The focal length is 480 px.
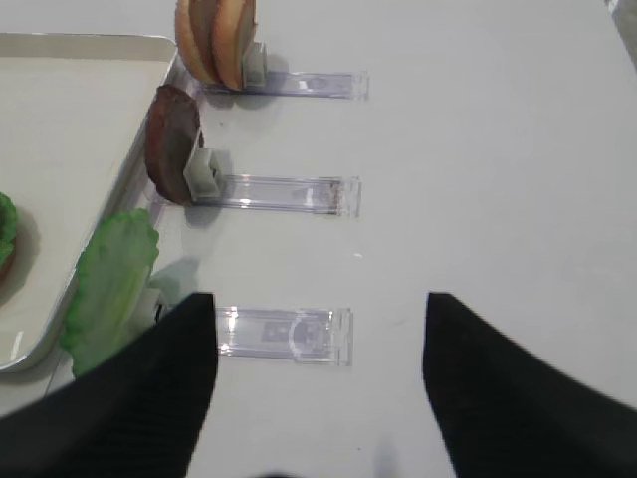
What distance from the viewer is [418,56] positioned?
526 mm

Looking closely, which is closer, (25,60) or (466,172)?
(466,172)

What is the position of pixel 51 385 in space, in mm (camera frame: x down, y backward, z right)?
(108, -326, -180)

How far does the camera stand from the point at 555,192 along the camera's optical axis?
0.409 metres

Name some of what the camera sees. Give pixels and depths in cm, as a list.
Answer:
- tray (60, 179): 43.4 cm
- lettuce (111, 284): 28.4 cm

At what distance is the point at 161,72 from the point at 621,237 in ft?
1.511

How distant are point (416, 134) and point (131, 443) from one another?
0.419m

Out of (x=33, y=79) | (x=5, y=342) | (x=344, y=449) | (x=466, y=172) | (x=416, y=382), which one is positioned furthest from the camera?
(x=33, y=79)

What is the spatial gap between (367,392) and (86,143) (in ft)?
1.130

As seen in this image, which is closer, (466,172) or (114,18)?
(466,172)

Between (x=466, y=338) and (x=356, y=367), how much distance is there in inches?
9.62

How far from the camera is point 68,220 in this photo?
0.405 m

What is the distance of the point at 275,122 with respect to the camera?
47.3 centimetres

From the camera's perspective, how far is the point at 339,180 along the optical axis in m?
0.425

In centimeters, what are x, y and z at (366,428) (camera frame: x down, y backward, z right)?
(12.7, -30.4, 2.8)

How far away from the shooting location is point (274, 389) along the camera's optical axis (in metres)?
0.319

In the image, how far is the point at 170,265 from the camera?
1.243 ft

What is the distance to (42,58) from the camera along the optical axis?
0.542m
